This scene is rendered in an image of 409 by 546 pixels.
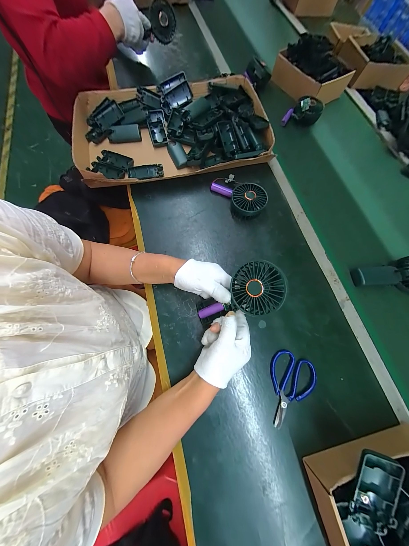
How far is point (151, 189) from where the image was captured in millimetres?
470

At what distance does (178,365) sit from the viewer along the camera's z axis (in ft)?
1.112

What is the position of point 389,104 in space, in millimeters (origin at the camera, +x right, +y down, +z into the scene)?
(665, -606, 618)

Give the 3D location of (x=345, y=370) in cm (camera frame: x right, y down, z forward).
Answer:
(27.6, 19.1, 33.7)

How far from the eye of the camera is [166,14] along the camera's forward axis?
52.8 cm

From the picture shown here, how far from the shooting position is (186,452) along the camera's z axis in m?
0.298

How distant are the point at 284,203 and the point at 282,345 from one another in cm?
35.8

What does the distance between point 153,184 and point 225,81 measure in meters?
0.411

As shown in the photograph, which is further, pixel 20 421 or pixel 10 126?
pixel 10 126

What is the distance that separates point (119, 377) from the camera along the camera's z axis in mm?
256

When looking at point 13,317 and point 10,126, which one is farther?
point 10,126

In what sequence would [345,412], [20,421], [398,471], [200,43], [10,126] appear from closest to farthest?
[20,421] < [398,471] < [345,412] < [200,43] < [10,126]

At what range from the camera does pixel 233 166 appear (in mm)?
477

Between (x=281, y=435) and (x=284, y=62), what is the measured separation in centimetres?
103.8

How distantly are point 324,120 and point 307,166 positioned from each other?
0.251 meters

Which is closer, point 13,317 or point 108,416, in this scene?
point 13,317

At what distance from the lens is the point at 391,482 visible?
22.8cm

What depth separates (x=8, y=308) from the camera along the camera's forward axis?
0.532ft

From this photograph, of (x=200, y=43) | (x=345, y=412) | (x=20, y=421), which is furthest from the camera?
(x=200, y=43)

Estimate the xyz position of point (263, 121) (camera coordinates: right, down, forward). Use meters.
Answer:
(0.164, -0.418, 0.474)

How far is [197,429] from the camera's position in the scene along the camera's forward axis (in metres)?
0.308

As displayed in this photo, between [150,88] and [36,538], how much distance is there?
85.0cm

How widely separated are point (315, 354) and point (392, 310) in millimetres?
223
